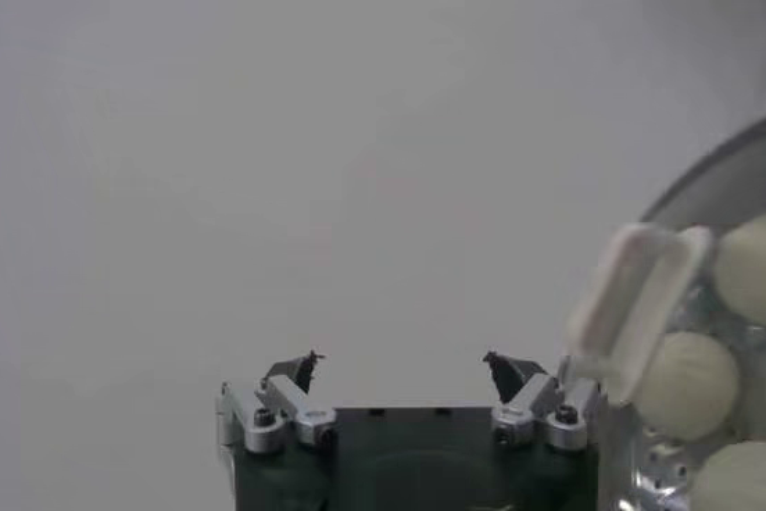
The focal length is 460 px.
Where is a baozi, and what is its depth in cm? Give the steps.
Pixel: (687, 382)
Edges: (667, 435), (715, 339)
Size in the image = √((715 − 667)² + (435 − 339)²) = 107 px
Real size ≈ 7.5 cm
Depth = focal length × real size ÷ size in the image = 460 × 7.5 ÷ 107 = 32.2 cm
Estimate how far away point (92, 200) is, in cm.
57.3
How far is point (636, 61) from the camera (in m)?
0.706
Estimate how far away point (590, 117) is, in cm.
68.5
